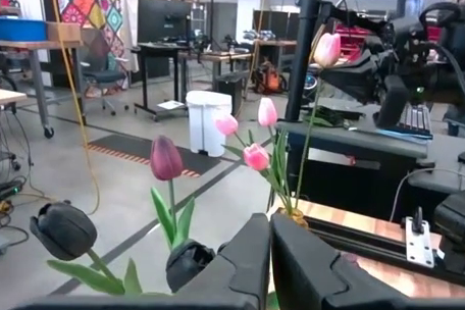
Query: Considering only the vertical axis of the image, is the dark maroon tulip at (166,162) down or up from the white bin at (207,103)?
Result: Down
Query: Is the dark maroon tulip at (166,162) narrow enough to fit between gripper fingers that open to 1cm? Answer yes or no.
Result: No
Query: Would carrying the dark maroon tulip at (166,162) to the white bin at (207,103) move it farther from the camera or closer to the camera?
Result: Farther
